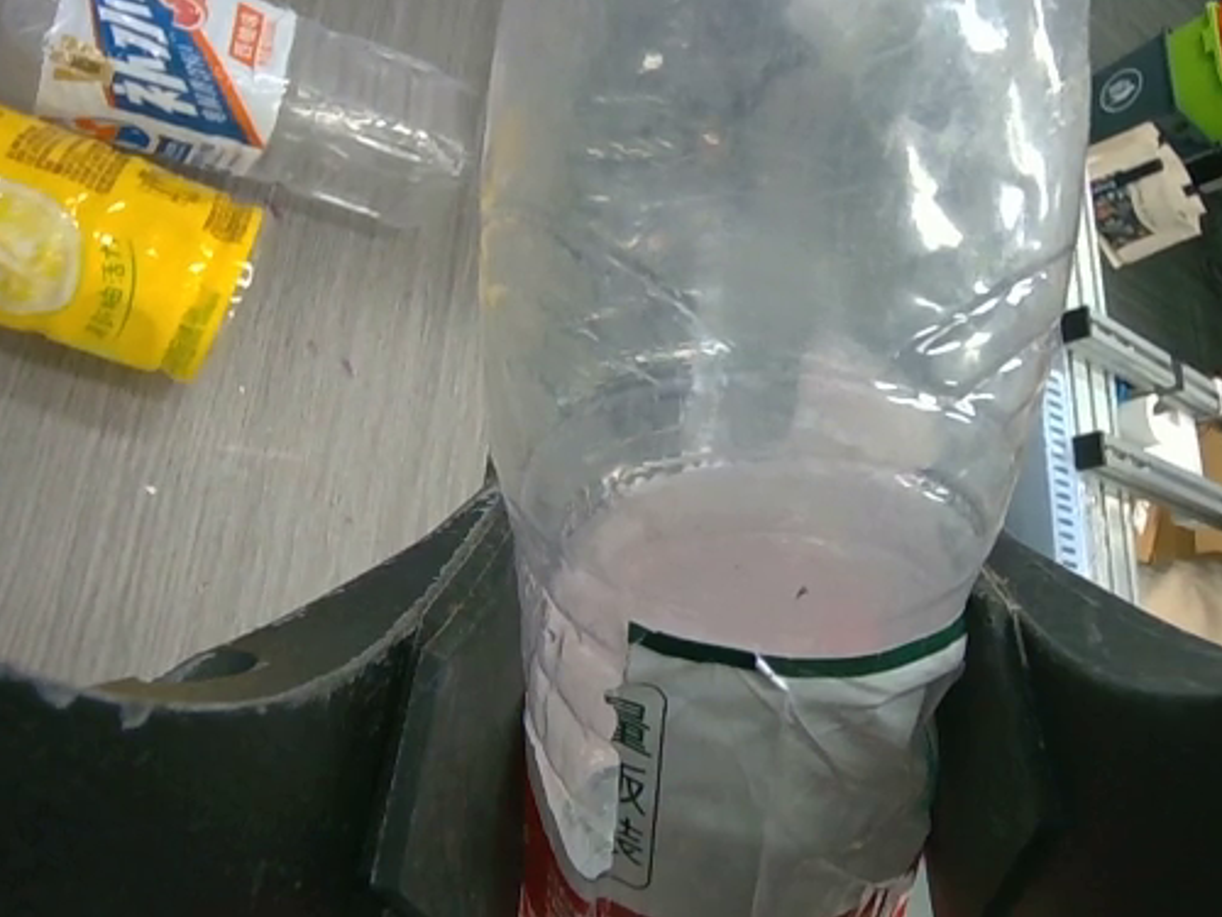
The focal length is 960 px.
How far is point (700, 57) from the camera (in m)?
0.07
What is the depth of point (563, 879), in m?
0.10
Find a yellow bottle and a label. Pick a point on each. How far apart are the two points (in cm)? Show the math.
Yellow bottle: at (91, 250), depth ≈ 29.1 cm
Label: at (167, 62), depth ≈ 32.4 cm
Offset across the image ≈ 6.8 cm
Depth offset = 32.4 − 29.1 = 3.3 cm
Total distance = √(offset across the image² + depth offset²) = √(6.8² + 3.3²) = 7.6 cm
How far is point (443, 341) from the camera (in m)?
0.44
